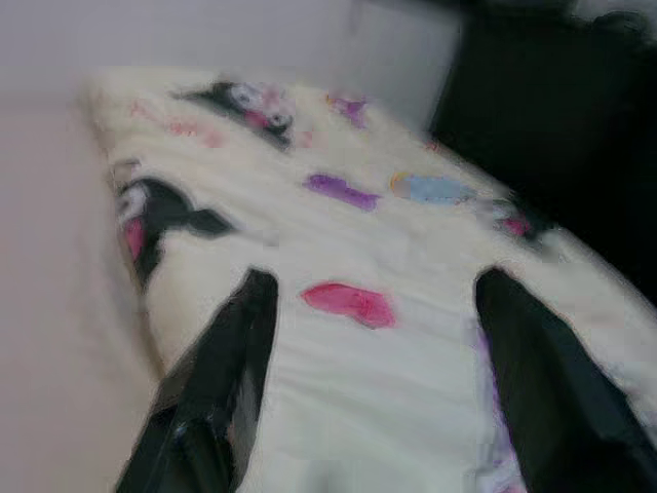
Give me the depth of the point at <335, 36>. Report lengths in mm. ~969 mm
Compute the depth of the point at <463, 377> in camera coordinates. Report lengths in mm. ~309 mm
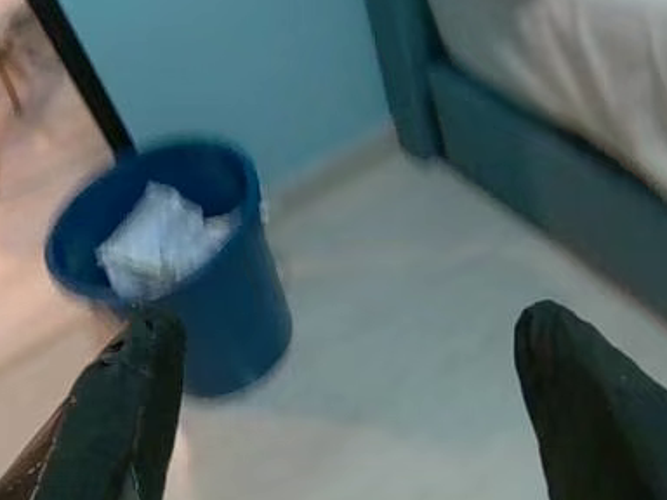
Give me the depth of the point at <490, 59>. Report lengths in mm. ~898 mm
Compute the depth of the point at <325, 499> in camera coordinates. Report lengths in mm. ~855 mm
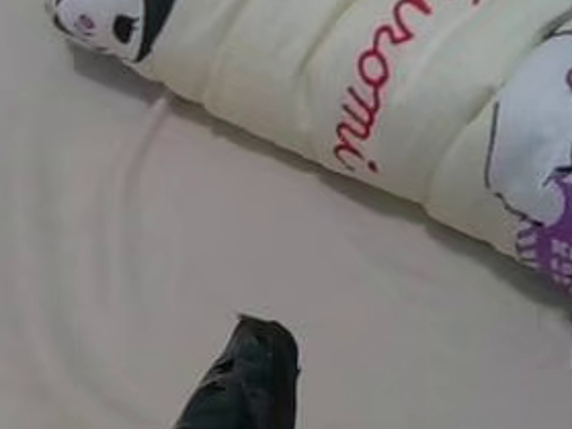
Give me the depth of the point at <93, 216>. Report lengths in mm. ~525 mm
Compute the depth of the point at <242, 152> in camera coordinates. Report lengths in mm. ~538 mm
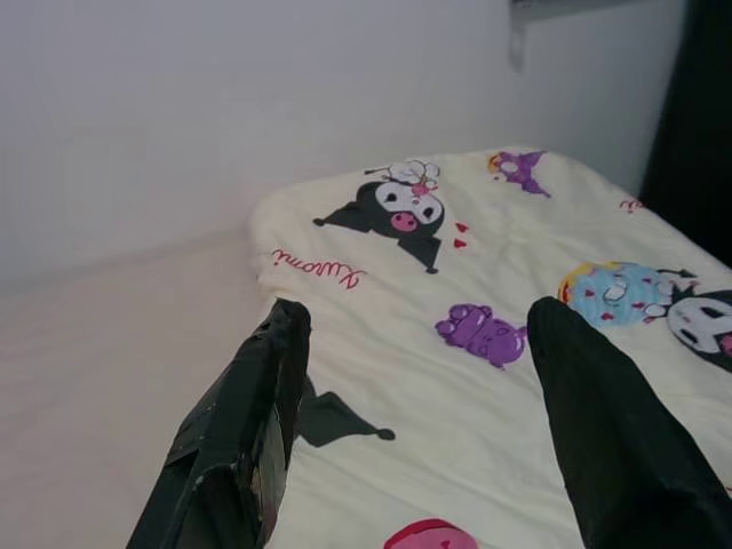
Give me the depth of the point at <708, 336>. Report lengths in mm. ~535 mm
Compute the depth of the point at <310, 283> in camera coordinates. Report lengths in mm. ~665 mm
